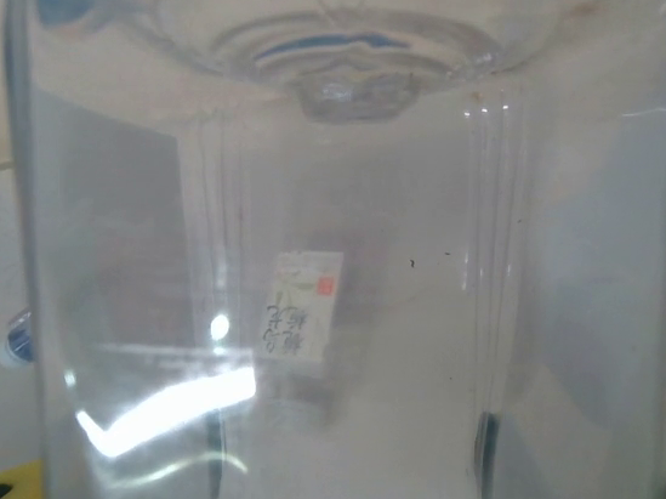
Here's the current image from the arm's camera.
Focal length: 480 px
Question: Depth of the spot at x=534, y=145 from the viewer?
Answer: about 48.5 centimeters

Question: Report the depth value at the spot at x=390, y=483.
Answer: about 29.8 centimeters

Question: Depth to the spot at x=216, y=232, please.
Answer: about 52.2 centimeters

